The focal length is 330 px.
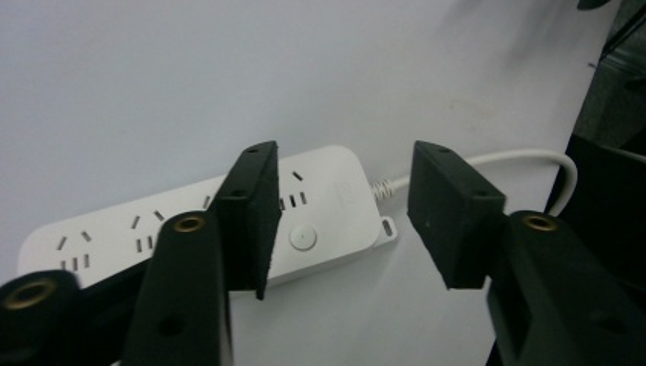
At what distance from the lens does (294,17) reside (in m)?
0.286

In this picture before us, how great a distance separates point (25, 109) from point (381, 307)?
308mm

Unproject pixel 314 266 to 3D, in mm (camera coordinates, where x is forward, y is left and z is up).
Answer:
(186, 5, -46)

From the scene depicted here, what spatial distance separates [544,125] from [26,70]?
41.4cm

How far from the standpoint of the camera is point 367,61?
0.876 ft

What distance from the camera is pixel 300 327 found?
0.653 ft

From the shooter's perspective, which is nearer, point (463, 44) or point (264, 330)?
point (264, 330)

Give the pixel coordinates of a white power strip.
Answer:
[180,205]

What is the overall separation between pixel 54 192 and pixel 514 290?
28.4 cm

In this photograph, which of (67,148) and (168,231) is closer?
(168,231)

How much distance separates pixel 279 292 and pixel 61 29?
0.297 m

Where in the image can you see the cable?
(512, 154)

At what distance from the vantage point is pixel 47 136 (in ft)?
0.819

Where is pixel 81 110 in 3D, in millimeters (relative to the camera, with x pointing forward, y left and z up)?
(257, 190, 57)

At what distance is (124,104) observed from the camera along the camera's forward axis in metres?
0.258

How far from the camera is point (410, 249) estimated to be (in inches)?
8.43

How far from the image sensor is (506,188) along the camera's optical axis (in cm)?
22.7

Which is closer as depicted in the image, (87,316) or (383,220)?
(87,316)

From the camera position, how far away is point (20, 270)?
18.3 centimetres

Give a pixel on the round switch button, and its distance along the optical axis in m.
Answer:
(303, 237), 0.186 m
